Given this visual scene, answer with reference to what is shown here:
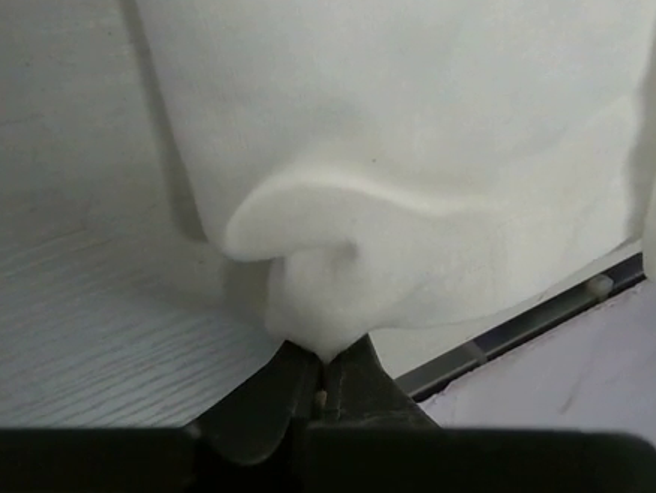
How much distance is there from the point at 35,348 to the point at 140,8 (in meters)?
0.063

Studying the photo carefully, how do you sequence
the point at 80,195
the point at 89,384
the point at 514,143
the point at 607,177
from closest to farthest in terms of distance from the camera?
the point at 80,195, the point at 89,384, the point at 514,143, the point at 607,177

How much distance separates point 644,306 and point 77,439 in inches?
10.93

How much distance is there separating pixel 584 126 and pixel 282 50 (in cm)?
9.3

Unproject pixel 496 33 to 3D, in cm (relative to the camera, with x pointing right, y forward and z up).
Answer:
(3.5, 12.0, 4.4)

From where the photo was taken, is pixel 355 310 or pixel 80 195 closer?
pixel 80 195

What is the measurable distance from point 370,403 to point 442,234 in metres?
0.063

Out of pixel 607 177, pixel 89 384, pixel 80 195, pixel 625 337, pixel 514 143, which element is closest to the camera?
pixel 80 195

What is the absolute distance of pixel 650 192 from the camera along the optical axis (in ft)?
0.586

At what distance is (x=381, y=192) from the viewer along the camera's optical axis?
0.415 feet

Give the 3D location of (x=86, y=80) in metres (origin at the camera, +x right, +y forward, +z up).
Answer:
(-0.035, 0.086, 0.024)

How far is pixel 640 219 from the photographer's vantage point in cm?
18.6

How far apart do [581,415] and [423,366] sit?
167mm

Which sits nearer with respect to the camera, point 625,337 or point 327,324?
point 327,324

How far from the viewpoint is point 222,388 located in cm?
14.3

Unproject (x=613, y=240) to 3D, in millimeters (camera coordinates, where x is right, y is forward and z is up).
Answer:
(92, 185, 2)

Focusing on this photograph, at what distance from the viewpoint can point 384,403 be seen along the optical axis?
8.8 cm

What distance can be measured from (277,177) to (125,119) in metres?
0.030

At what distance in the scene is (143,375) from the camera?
12.6cm

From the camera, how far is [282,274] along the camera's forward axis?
128mm

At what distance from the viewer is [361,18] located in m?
0.102

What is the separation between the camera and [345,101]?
0.363ft

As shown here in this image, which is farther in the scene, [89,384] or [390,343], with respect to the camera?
[390,343]
